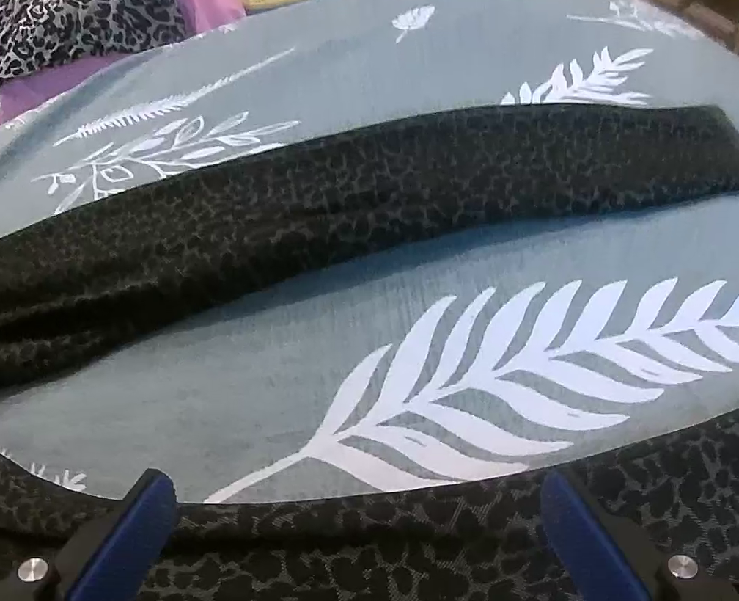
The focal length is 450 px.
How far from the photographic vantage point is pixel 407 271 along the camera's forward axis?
0.749ft

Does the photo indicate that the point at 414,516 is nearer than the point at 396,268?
Yes

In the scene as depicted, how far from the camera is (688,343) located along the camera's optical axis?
172 millimetres

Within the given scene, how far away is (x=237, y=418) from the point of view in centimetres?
18.6

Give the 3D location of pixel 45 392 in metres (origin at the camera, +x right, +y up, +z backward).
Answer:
(-0.187, -0.048, -0.207)

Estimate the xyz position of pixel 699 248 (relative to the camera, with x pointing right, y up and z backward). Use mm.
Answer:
(192, 36, -211)

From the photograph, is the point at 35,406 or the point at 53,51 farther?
the point at 53,51

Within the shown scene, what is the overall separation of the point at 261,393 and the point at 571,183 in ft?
0.692

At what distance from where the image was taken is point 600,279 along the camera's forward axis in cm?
20.8

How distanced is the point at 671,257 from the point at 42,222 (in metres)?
0.456

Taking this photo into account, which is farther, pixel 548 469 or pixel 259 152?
pixel 259 152

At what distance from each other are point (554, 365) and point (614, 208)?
12.2cm

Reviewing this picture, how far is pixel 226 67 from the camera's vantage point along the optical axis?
455mm

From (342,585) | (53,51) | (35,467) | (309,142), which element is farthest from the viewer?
(53,51)

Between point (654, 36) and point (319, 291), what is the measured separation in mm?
558

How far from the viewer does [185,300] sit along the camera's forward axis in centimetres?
22.4

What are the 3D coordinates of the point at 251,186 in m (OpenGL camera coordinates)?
(-0.077, 0.077, -0.286)

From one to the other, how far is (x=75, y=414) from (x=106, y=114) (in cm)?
41.5

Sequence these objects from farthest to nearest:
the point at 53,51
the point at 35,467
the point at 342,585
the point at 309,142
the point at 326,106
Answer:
the point at 53,51 > the point at 326,106 > the point at 309,142 > the point at 35,467 > the point at 342,585

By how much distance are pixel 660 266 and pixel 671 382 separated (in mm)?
75

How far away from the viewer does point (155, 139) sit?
15.18 inches

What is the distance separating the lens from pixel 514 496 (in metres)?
0.132

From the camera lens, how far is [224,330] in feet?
0.719
